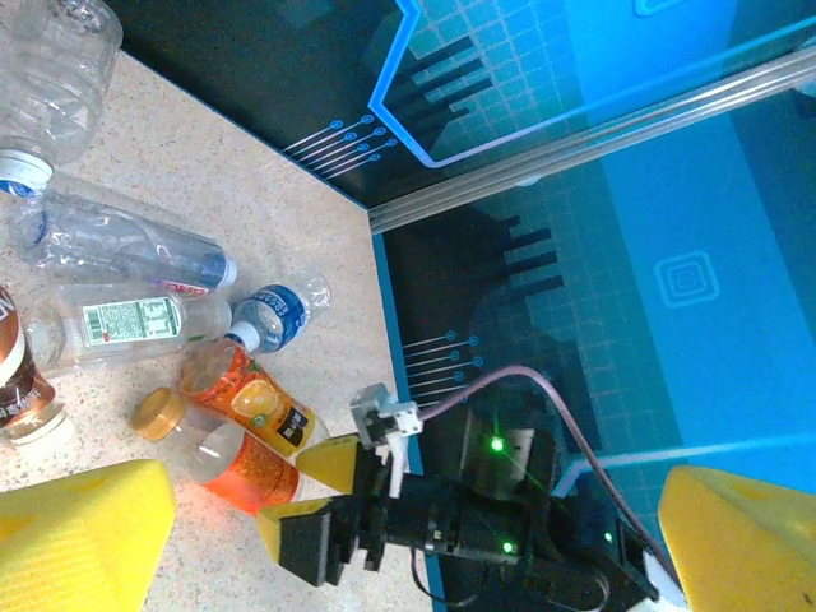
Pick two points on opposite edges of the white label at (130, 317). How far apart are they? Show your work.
Real size ≈ 2.8 cm
Edge pixels: (129, 301), (133, 341)
Size in the image = √((133 - 129)² + (341 - 301)²) = 40 px
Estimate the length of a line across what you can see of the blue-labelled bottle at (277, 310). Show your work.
Real size ≈ 5.9 cm
Edge pixels: (261, 290), (298, 334)
Size in the image = √((298 - 261)² + (334 - 290)²) = 57 px
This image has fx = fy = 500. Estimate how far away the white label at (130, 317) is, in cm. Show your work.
Depth = focal length · real size / size in the image = 500 · 2.8 / 40 = 35.0 cm
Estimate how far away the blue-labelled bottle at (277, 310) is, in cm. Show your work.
Depth = focal length · real size / size in the image = 500 · 5.9 / 57 = 51.8 cm
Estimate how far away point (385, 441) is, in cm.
37.5
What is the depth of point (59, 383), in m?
0.350
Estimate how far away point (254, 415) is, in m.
0.446
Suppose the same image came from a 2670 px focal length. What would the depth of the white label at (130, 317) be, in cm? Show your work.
Depth = focal length · real size / size in the image = 2670 · 2.8 / 40 = 186.9 cm
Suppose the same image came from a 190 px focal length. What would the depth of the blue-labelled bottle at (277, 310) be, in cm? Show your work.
Depth = focal length · real size / size in the image = 190 · 5.9 / 57 = 19.7 cm
